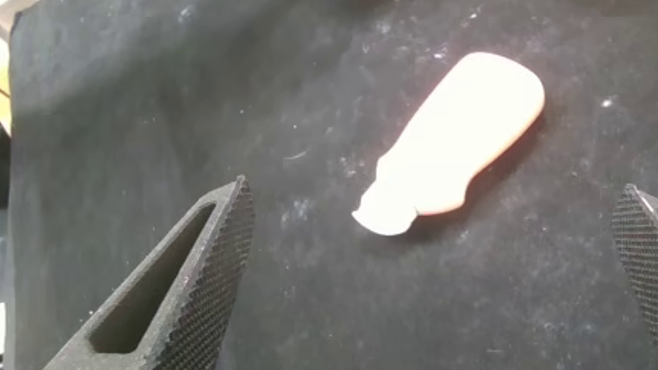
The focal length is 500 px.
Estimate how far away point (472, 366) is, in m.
0.22
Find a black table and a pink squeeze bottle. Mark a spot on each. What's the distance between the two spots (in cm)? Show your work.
Black table: at (218, 112), depth ≈ 38.2 cm
Pink squeeze bottle: at (461, 135), depth ≈ 26.0 cm
Offset across the image ≈ 17.5 cm
Depth offset = 38.2 - 26.0 = 12.2 cm
Straight-line distance = √(offset across the image² + depth offset²) = √(17.5² + 12.2²) = 21.3 cm
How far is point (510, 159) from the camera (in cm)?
26.8
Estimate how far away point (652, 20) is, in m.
0.28
